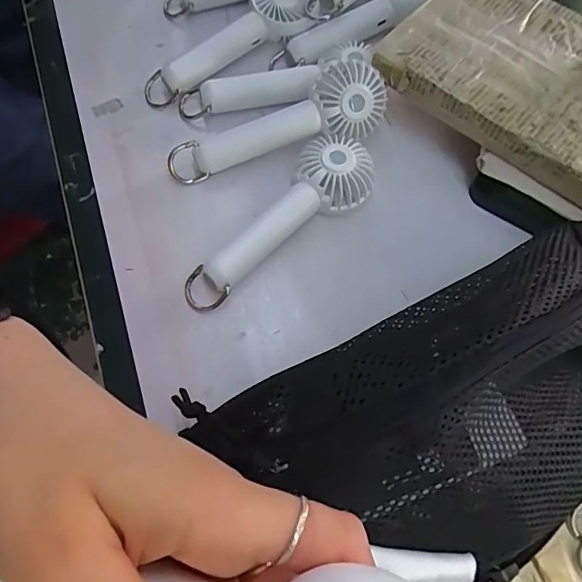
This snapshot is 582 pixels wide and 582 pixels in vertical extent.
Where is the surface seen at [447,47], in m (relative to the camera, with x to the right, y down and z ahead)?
(0.112, -0.174, 0.358)

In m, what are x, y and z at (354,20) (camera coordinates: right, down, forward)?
(0.052, -0.222, 0.409)

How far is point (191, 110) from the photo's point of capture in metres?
0.387

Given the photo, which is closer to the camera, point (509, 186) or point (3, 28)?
point (509, 186)

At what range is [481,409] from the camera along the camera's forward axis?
0.245 m

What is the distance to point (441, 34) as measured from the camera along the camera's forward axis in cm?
36.5

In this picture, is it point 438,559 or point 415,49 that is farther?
point 415,49

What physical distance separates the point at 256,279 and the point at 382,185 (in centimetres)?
12.4

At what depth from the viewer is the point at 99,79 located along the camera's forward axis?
50.0 cm

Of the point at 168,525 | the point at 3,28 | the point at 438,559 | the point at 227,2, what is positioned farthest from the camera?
the point at 3,28

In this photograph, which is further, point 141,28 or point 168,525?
point 141,28

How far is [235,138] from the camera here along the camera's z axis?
36.3 cm

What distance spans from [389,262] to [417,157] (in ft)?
0.296

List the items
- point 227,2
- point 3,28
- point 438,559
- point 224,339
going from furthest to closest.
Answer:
1. point 3,28
2. point 227,2
3. point 224,339
4. point 438,559

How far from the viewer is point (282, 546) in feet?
0.430

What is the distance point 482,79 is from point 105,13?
340 mm

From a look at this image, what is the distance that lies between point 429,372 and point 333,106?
8.52 inches

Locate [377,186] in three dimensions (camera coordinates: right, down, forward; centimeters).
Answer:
(6.4, -7.7, 37.2)

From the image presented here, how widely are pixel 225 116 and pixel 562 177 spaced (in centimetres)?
24.5

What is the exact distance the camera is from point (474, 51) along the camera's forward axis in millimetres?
358

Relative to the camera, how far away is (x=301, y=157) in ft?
1.183

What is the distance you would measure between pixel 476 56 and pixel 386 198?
11.6 centimetres

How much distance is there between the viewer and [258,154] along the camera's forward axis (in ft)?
1.225
